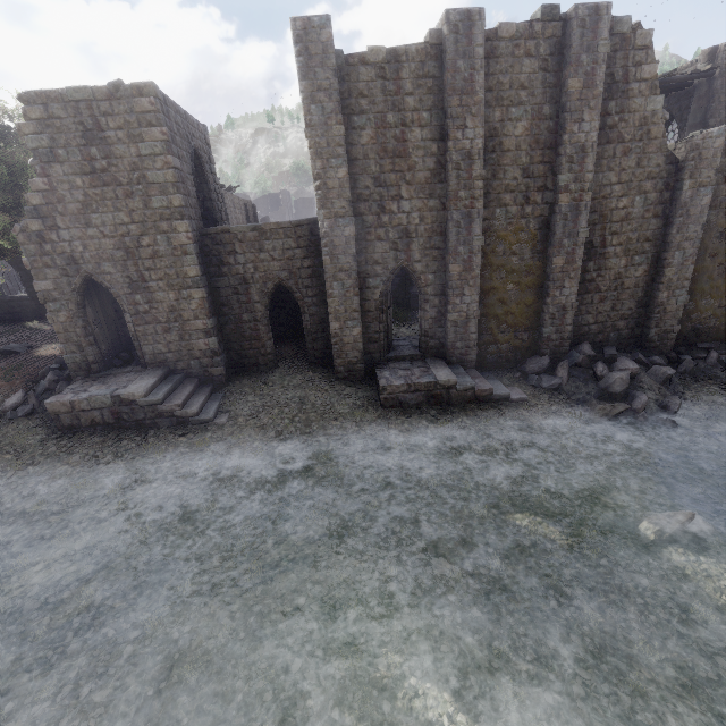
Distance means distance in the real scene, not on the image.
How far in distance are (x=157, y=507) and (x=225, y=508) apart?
1988 mm

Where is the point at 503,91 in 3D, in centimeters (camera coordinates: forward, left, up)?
(1290, -498, 965)

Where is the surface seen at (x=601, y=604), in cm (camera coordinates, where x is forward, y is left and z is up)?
(795, -523, -528)

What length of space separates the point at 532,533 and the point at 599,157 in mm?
13916

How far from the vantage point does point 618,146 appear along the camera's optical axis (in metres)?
13.8

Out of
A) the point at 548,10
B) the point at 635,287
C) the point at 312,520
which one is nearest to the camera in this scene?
the point at 312,520

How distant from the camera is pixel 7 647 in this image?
7473 millimetres

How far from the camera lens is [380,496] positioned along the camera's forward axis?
10961 mm

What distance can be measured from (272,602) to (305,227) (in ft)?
42.2

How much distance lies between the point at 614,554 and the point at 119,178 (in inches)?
743

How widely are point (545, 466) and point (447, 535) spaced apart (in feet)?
14.8

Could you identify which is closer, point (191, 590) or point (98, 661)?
point (98, 661)

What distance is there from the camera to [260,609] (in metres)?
8.03

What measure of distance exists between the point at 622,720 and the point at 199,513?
10.3 m

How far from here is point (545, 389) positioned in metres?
15.3

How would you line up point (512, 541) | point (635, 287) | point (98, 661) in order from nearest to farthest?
point (98, 661) → point (512, 541) → point (635, 287)

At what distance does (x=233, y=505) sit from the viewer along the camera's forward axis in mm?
10758

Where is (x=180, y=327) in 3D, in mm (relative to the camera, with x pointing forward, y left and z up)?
(14703, 7375, 1447)

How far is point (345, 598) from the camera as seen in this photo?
8.21 metres

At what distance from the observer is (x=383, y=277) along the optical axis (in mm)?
14984

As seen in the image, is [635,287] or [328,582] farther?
[635,287]

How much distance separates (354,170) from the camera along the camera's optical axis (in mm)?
13516

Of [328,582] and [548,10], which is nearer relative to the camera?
[328,582]
